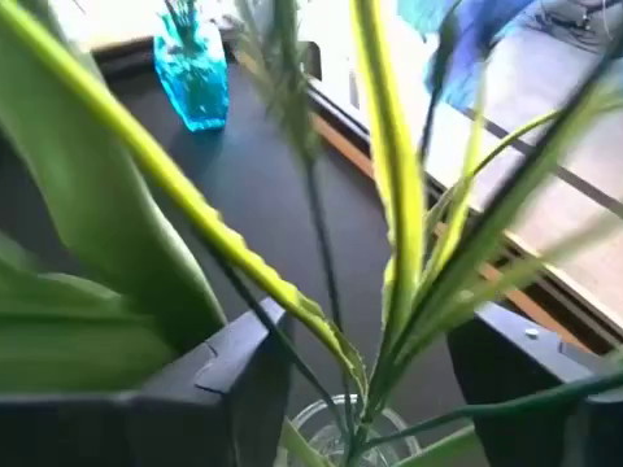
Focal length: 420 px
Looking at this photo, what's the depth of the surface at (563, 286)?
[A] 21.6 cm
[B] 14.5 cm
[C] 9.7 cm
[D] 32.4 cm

[D]

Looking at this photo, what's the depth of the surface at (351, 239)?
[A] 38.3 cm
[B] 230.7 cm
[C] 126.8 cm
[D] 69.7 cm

[A]

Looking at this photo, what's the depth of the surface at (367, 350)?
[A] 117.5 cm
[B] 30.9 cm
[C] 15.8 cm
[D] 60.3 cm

[B]

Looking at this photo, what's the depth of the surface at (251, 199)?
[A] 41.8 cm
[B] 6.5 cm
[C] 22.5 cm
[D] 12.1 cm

[A]

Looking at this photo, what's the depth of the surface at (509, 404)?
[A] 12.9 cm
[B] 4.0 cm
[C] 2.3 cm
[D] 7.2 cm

[D]

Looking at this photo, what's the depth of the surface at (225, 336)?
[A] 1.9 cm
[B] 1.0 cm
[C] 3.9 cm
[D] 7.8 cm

[D]

